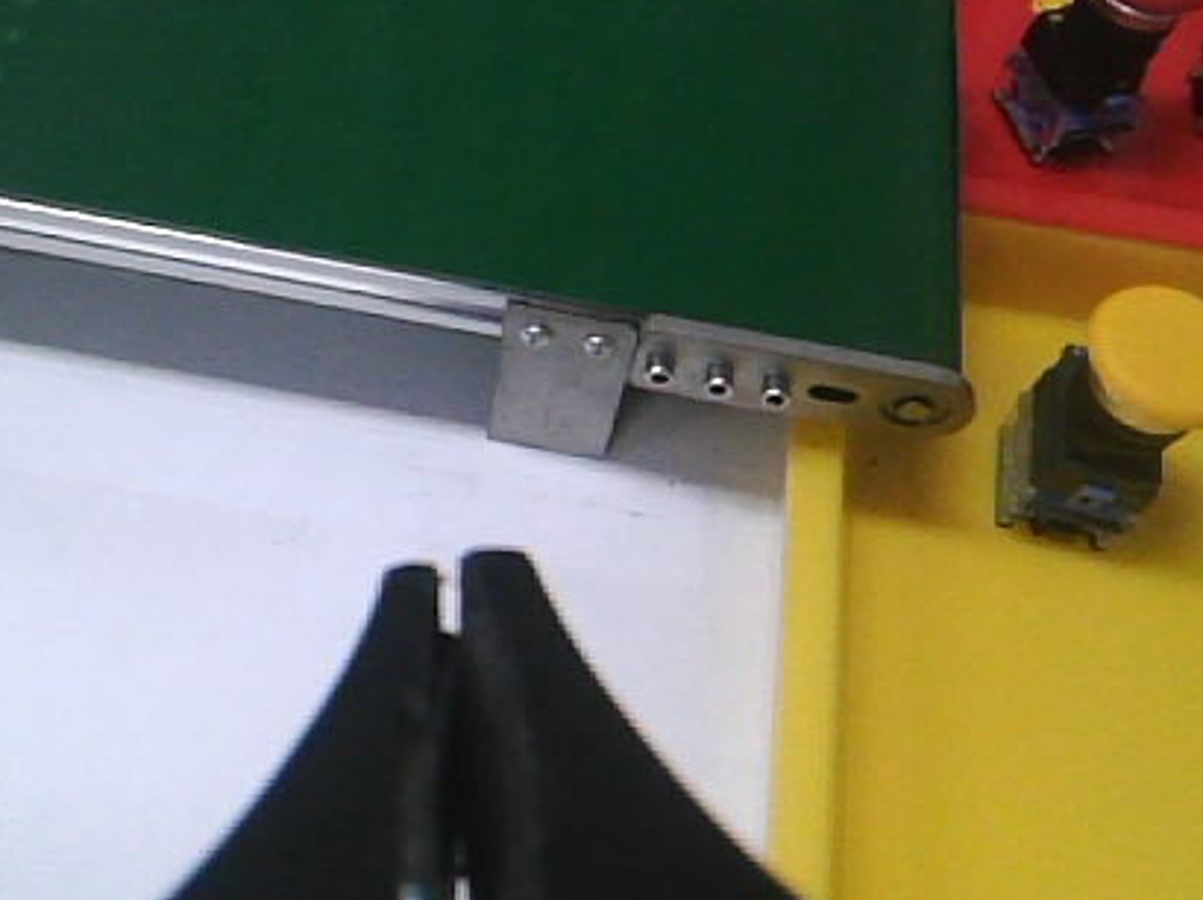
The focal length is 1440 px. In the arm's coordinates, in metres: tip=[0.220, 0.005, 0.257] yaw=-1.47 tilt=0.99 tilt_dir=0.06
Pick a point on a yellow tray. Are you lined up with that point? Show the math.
Yellow tray: at (1084, 781)
Spot straight below the gripper: below the image
Error right in the image ≈ 0.160 m
Error up in the image ≈ 0.066 m
Image right, in the arm's axes = (cos(yaw), sin(yaw)) = (cos(-1.47), sin(-1.47)) = (0.101, -0.995)
Image up, in the arm's axes = (-sin(yaw), cos(yaw)) = (0.995, 0.101)
Move = error right × image right + error up × image up = 0.160 × (0.101, -0.995) + 0.066 × (0.995, 0.101) = (0.082, -0.153) m
New position = tip + move = (0.220, 0.005) + (0.082, -0.153) = (0.302, -0.148) m
Length of the move = √(0.082² + (-0.153)²) = 0.174 m
Lined up (within 0.02 m)? 0.174 ≥ 0.02, so no
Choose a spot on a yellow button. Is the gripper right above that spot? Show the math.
Yellow button: at (1169, 353)
Spot straight below the gripper: below the image
Error right in the image ≈ 0.171 m
Error up in the image ≈ 0.141 m
Image right, in the arm's axes = (cos(yaw), sin(yaw)) = (cos(-1.47), sin(-1.47)) = (0.101, -0.995)
Image up, in the arm's axes = (-sin(yaw), cos(yaw)) = (0.995, 0.101)
Move = error right × image right + error up × image up = 0.171 × (0.101, -0.995) + 0.141 × (0.995, 0.101) = (0.158, -0.156) m
New position = tip + move = (0.220, 0.005) + (0.158, -0.156) = (0.378, -0.151) m
Length of the move = √(0.158² + (-0.156)²) = 0.222 m
Lined up (within 0.02 m)? 0.222 ≥ 0.02, so no
